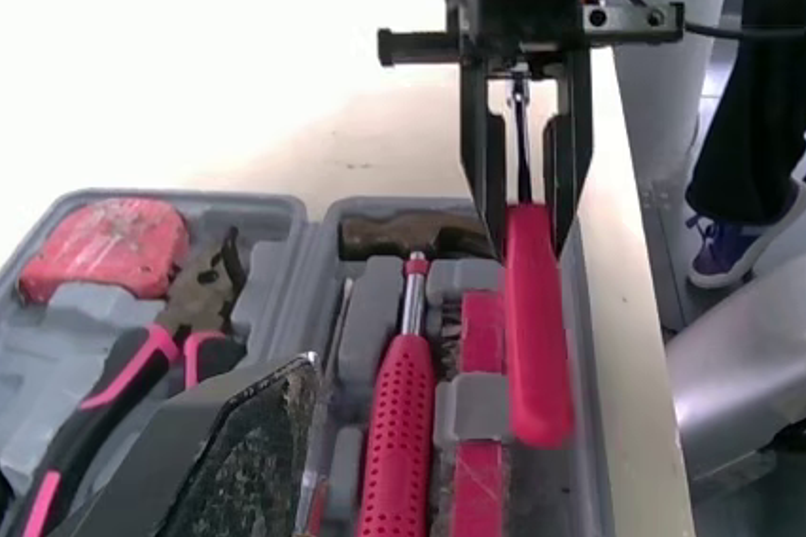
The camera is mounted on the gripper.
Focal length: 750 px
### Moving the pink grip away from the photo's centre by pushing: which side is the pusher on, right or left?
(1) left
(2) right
(1)

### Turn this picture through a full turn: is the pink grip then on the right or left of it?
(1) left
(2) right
(2)

